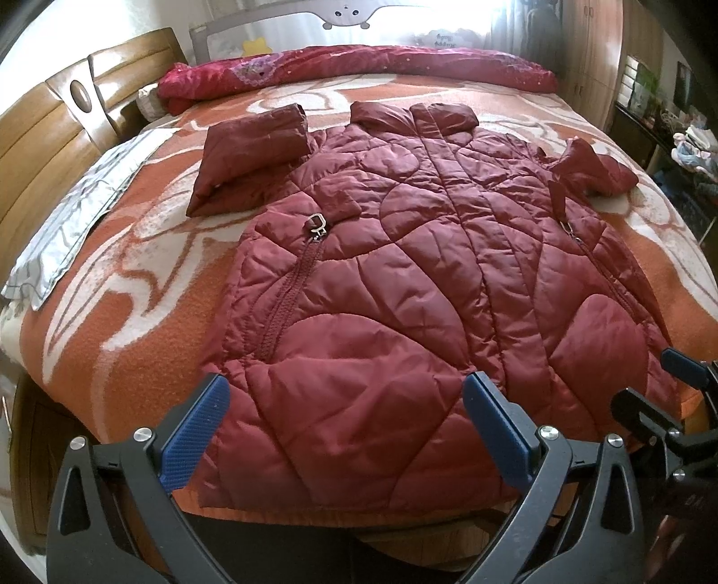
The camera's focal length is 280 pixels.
Q: So which is further, point (528, 275) or point (427, 439)?
A: Point (528, 275).
Q: So which is further, point (240, 116) or point (295, 225)?
A: Point (240, 116).
Q: So which is further, point (372, 138) or point (307, 506)?
A: Point (372, 138).
Q: Tell me the distance from the viewpoint to point (181, 498). Answer in cm.
A: 17.1 centimetres.
Q: Estimate the distance that separates point (528, 275) and point (295, 225). Answer in cm.
A: 23.6 centimetres.
